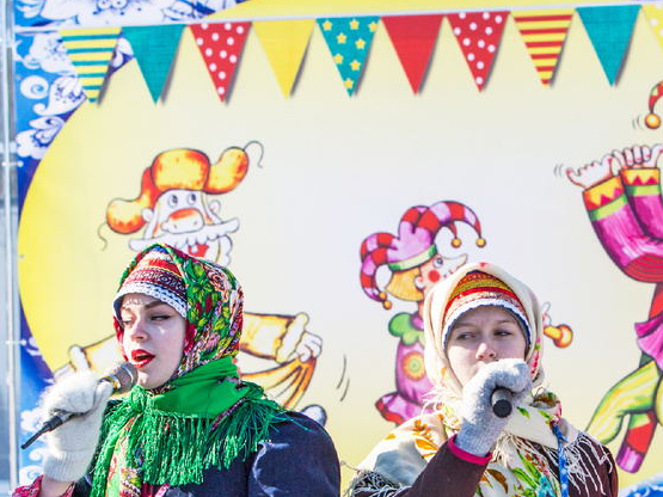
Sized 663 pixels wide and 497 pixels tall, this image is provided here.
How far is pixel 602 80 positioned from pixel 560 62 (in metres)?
0.20

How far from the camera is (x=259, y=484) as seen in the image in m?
4.07

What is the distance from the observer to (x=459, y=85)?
11019 millimetres

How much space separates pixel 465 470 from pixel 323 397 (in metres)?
7.22

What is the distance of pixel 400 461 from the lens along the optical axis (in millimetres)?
4332

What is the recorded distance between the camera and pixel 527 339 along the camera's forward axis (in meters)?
4.49

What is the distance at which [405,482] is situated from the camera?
4272 millimetres

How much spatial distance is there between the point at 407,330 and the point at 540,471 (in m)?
6.63

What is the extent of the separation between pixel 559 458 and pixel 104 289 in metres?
7.02

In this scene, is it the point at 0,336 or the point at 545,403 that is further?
the point at 0,336

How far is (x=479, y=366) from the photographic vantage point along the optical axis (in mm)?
4363

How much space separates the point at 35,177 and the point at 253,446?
7.39 metres

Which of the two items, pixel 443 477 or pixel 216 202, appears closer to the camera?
pixel 443 477

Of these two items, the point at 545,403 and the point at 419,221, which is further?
the point at 419,221

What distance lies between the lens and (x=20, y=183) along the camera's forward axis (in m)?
11.4

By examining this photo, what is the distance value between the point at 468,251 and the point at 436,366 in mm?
6461

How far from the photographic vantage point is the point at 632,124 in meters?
10.8

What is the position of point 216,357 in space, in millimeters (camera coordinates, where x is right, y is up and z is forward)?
(-203, -194, 4432)

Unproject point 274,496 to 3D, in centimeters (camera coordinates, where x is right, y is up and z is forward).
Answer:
(-9, -40, 402)

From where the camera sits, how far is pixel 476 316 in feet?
14.5

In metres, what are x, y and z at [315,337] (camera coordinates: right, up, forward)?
(-0.07, -0.40, 11.15)

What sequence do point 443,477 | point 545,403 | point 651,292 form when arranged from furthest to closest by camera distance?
point 651,292, point 545,403, point 443,477

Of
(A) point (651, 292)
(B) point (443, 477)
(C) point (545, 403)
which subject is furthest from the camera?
(A) point (651, 292)
